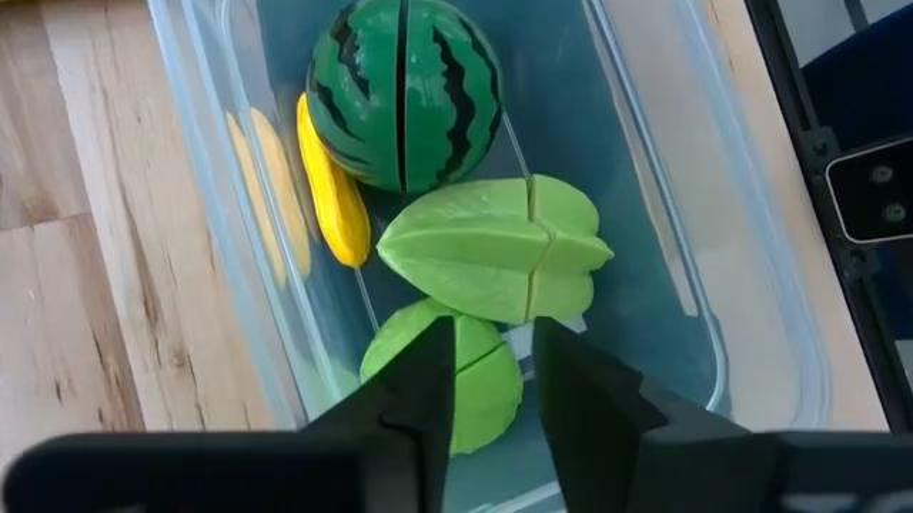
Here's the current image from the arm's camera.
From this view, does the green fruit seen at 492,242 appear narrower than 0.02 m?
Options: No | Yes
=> No
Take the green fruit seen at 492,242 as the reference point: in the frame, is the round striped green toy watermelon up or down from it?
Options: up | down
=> up
